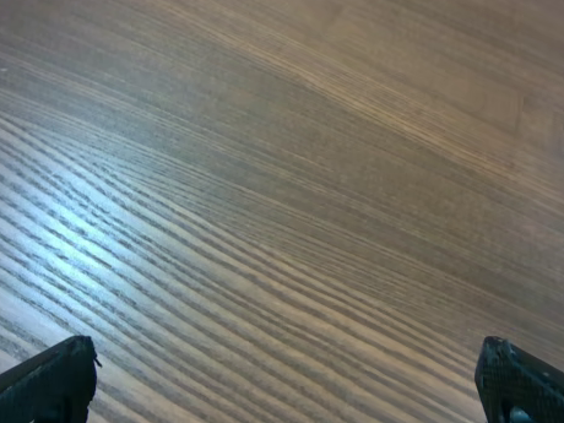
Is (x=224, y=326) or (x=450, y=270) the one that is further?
(x=450, y=270)

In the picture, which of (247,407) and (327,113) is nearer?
(247,407)

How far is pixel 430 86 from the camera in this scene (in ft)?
0.974

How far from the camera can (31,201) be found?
0.652 feet

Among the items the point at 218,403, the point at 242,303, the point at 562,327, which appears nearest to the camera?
the point at 218,403

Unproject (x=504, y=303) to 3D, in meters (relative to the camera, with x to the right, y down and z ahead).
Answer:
(0.128, 0.053, 0.225)

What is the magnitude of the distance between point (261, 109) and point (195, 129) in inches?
1.76

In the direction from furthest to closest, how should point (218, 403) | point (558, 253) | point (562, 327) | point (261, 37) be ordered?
point (261, 37)
point (558, 253)
point (562, 327)
point (218, 403)

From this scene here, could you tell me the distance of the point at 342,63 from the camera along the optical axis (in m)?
0.289

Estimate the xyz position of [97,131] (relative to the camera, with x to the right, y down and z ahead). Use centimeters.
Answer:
(-10.3, -4.5, 22.4)

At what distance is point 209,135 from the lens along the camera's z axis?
0.237m

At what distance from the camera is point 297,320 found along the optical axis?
198mm

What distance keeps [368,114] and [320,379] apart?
173 mm

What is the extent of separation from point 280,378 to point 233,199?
9.6cm

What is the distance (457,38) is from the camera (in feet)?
1.085

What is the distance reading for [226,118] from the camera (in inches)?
9.67

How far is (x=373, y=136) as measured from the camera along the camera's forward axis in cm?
26.2

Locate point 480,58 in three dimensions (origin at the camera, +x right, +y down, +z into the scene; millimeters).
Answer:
(164, -127, 325)

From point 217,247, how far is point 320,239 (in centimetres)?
5.6

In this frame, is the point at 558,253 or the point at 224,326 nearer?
the point at 224,326

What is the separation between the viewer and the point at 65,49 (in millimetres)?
246

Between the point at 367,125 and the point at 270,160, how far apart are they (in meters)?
0.075

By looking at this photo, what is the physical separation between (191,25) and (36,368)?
256 mm
